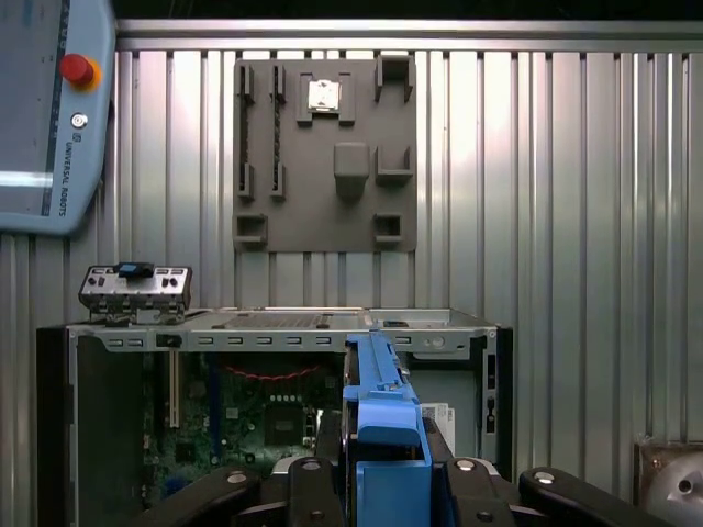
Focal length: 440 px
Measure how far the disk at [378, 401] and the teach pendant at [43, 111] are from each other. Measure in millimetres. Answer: roughly 522 mm
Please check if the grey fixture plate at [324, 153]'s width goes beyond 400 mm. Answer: no
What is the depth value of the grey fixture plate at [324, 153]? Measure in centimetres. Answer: roughly 49.1 cm
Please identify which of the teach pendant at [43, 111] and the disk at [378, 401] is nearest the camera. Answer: the disk
